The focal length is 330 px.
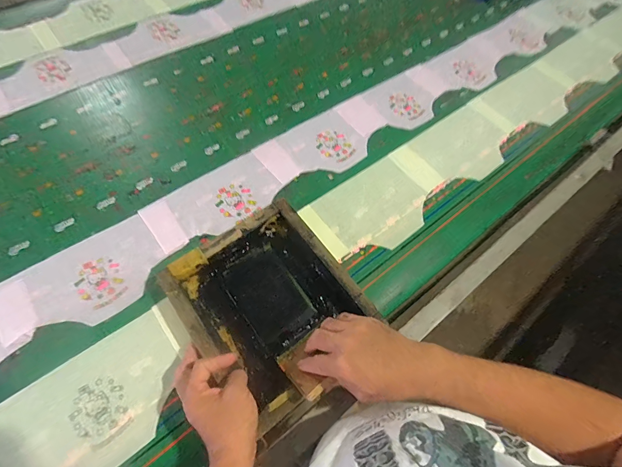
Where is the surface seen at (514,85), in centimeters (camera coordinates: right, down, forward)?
(62.4, -45.3, 101.3)

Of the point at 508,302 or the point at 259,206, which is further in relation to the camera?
the point at 508,302

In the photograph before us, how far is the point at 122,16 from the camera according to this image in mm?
908

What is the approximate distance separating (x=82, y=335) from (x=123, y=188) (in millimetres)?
278

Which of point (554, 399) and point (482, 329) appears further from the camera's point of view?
point (482, 329)

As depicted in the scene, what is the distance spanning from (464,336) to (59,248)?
152.6 cm

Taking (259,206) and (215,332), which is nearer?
(215,332)

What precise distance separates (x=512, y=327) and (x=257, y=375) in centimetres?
134.9

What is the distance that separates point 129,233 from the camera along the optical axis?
60.4 centimetres

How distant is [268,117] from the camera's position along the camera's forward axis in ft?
2.508

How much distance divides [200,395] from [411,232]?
0.458m

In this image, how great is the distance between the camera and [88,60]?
32.11 inches

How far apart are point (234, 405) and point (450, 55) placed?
98.9 centimetres

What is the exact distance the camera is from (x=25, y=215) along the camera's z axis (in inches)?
24.31

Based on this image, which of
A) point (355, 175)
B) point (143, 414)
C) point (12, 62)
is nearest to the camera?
point (143, 414)

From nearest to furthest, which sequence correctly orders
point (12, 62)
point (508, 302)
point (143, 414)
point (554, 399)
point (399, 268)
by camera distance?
1. point (554, 399)
2. point (143, 414)
3. point (399, 268)
4. point (12, 62)
5. point (508, 302)

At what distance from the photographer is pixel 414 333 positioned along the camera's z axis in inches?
22.27

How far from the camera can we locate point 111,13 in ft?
3.000

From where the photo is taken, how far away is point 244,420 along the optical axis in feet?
1.360

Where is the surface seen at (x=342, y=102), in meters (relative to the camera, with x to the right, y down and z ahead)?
(0.075, -0.316, 0.798)

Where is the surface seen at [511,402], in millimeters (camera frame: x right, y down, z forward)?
(218, 183, 361)

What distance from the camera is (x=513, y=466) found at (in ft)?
0.904

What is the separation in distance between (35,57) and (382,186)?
35.10 inches
